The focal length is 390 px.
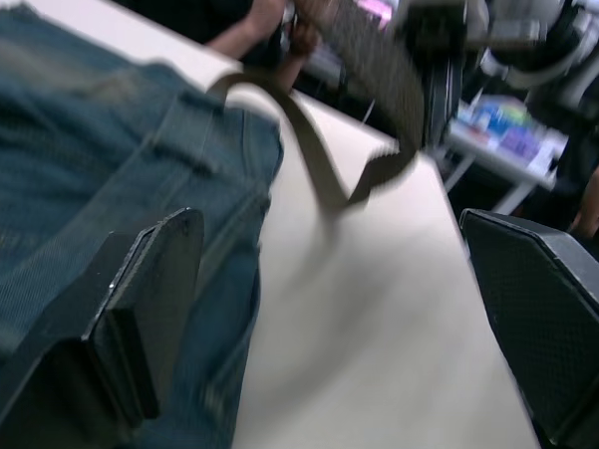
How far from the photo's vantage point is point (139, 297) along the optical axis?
61mm

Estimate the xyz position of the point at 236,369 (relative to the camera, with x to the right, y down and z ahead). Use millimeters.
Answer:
(-31, 72, 194)

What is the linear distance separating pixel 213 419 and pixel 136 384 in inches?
4.77

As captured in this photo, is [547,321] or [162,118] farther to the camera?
[162,118]

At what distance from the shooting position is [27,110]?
0.894 ft

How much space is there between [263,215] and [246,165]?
0.06 meters

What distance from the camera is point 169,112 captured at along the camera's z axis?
14.62 inches

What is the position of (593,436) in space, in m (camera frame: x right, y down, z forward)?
(0.046, 0.033, 0.062)

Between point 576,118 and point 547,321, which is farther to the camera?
point 576,118

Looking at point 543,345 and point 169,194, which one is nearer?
point 543,345

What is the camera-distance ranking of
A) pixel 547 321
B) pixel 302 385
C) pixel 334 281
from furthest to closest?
pixel 334 281, pixel 302 385, pixel 547 321

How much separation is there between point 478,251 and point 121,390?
8.0 cm

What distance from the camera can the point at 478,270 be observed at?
3.70 inches

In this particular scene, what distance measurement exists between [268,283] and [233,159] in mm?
122

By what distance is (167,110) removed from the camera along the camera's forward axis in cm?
37.4

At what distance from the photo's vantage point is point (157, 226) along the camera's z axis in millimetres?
76

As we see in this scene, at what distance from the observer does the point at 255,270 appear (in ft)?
0.83

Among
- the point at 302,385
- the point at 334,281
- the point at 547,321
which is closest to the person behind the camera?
the point at 547,321

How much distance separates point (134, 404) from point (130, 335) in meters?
0.01

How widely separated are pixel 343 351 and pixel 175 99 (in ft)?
0.99

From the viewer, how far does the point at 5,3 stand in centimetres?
45.9

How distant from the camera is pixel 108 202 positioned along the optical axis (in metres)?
0.25

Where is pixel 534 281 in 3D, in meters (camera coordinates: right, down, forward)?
(0.044, 0.011, 0.072)
